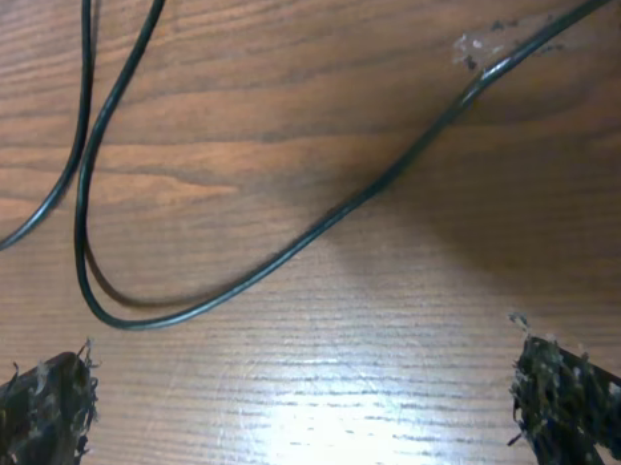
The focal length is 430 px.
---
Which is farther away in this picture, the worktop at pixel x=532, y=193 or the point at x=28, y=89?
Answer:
point at x=28, y=89
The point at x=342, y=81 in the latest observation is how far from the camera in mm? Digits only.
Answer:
185
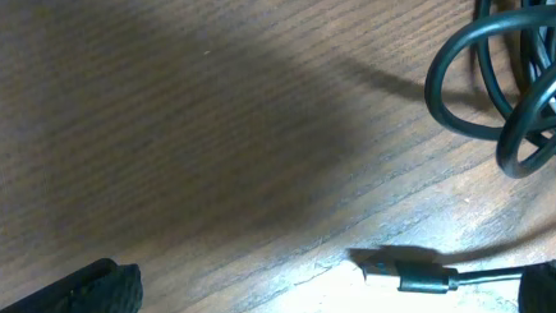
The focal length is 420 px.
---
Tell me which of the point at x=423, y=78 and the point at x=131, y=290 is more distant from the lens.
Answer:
point at x=423, y=78
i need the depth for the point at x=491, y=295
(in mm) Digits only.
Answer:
157
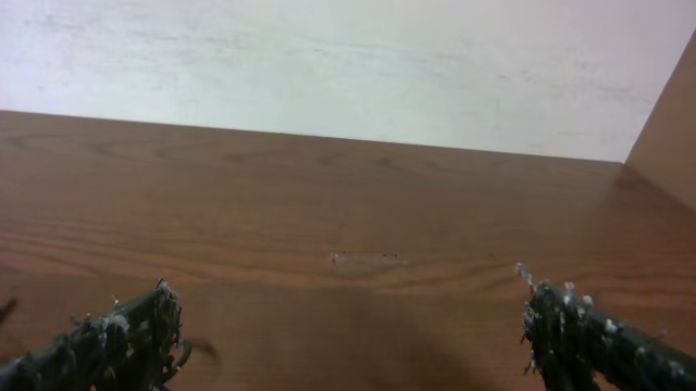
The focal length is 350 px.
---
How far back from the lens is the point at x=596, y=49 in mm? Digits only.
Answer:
549
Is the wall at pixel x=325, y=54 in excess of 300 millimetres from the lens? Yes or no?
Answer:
Yes.
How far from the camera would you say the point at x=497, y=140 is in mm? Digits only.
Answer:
624
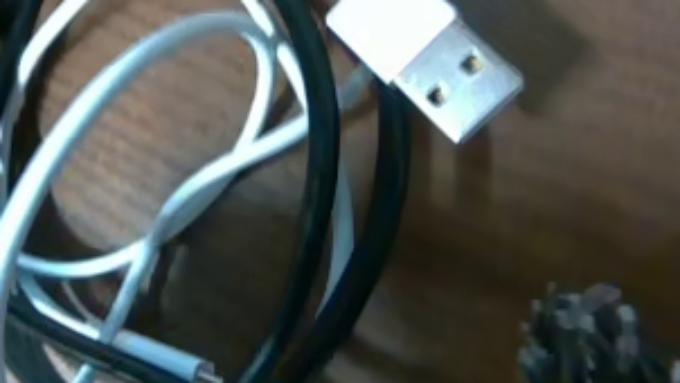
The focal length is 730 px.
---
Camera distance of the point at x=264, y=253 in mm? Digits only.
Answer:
131
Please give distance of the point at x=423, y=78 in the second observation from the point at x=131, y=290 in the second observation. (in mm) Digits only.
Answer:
123
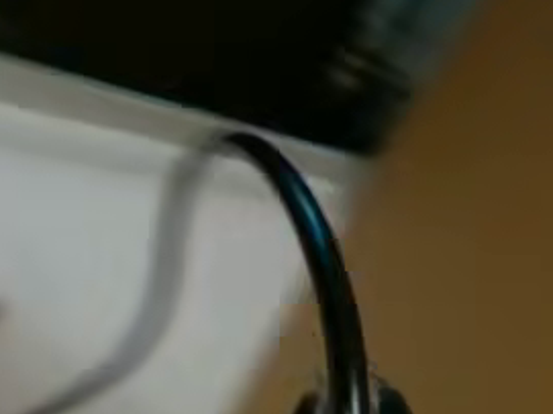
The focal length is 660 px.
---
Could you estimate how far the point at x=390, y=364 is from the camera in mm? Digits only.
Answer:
436
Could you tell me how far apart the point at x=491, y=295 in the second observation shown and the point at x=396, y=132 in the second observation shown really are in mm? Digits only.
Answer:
75
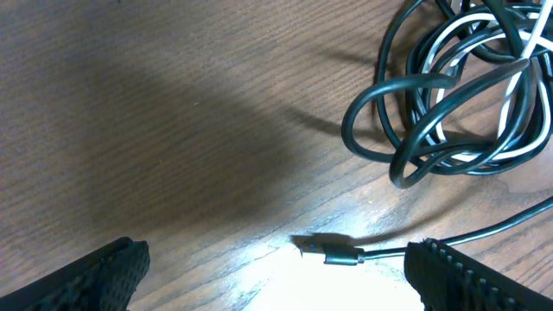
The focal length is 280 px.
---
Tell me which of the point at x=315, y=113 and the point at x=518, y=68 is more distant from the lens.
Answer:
point at x=315, y=113
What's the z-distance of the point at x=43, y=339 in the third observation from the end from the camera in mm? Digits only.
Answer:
125
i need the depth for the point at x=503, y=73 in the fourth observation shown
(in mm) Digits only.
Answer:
98
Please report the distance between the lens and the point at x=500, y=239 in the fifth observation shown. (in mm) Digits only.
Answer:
377
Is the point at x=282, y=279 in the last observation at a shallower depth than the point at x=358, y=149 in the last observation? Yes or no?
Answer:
No.
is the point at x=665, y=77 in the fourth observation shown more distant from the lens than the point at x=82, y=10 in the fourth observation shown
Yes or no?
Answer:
No.
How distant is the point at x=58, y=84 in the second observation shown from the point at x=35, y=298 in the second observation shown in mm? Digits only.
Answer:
97
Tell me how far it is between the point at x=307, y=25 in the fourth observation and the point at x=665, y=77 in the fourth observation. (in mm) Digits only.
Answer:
53
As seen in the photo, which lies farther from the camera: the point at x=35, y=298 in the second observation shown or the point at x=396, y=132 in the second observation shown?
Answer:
point at x=396, y=132 in the second observation shown
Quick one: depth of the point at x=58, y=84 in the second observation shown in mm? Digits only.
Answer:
155
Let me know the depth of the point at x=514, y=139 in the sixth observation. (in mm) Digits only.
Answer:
173
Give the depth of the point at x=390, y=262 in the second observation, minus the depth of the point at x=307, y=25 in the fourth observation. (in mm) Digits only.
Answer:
44
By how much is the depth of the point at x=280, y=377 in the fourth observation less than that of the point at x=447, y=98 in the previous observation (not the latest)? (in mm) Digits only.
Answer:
303
